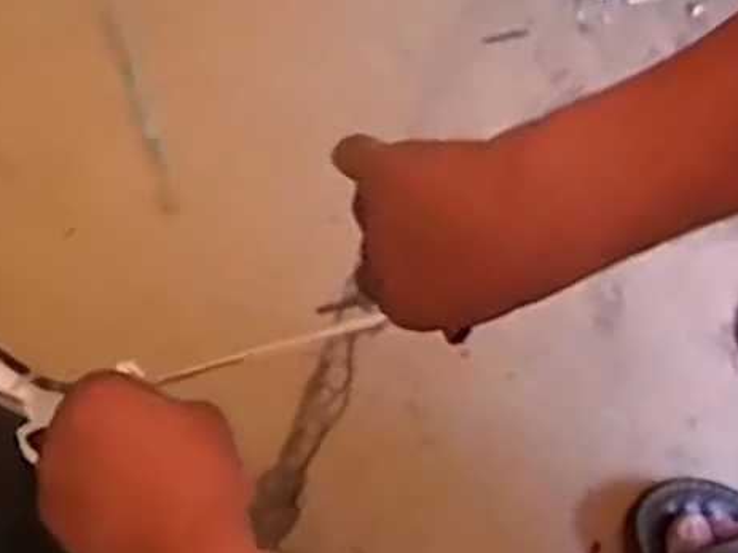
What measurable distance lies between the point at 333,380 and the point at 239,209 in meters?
0.18

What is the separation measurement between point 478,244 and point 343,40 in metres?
0.59

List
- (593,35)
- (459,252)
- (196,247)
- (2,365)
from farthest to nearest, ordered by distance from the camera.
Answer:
(593,35)
(196,247)
(2,365)
(459,252)

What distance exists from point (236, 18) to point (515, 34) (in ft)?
0.83

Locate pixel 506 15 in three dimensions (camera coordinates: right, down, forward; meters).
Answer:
(0.126, -0.240, 1.070)

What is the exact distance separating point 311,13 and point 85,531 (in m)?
0.64

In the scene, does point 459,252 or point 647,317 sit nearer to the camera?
point 459,252

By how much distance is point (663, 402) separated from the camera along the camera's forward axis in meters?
0.92

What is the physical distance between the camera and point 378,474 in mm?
882

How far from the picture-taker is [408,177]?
518 millimetres

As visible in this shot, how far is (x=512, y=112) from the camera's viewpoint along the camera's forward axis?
1031 millimetres

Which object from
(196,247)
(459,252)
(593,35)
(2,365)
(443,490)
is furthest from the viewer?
(593,35)

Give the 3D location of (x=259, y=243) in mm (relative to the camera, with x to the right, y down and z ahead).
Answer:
(-93, -28, 974)

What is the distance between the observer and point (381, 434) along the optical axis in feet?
2.90

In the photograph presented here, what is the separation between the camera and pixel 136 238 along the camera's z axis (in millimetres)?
978

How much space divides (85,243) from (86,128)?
0.356ft

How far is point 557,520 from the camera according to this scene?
2.854 ft

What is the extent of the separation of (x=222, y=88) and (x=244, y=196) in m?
0.11

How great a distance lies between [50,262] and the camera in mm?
971

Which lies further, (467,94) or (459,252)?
(467,94)

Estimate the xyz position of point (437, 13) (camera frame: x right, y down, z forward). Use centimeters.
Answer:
(6.3, -24.0, 106.5)

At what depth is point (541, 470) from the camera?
2.894 feet

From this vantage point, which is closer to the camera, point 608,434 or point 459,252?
point 459,252
